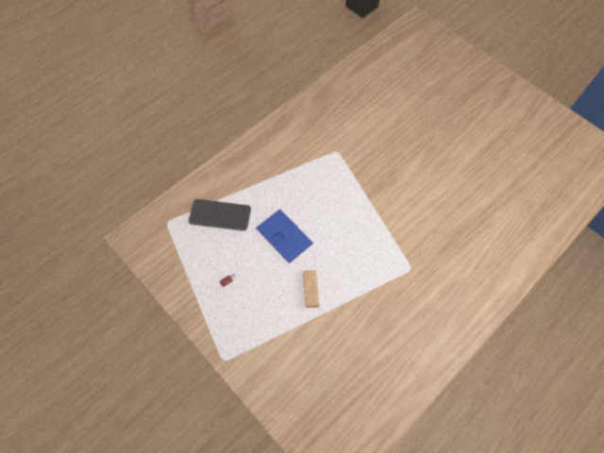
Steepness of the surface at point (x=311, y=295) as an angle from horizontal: 0°
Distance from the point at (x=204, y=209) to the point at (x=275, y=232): 0.196 meters
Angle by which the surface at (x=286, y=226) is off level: 0°
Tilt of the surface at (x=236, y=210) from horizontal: 0°
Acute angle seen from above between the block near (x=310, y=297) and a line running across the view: 86°
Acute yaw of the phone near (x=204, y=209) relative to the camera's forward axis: 83°
